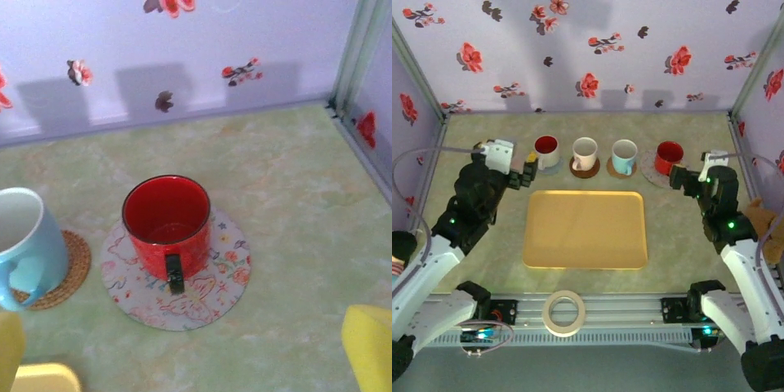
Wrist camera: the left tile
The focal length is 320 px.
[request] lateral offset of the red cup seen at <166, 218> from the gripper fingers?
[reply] left 0.5 inches
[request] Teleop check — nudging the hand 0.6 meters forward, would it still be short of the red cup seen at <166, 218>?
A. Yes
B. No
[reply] B
